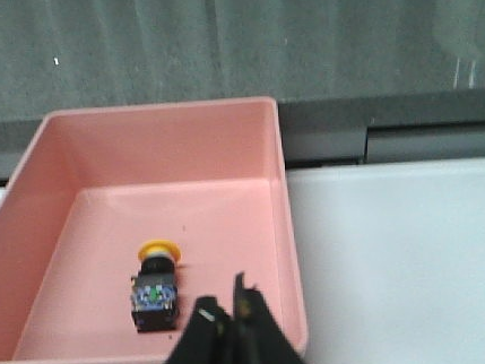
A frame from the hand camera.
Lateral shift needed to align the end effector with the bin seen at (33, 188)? 179 millimeters left
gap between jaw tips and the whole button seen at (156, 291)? 354 millimeters
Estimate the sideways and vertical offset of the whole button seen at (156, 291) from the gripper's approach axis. 58 millimeters left; 174 millimeters down
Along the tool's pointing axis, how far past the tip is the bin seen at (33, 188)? 385 millimeters
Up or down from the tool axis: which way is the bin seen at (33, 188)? down
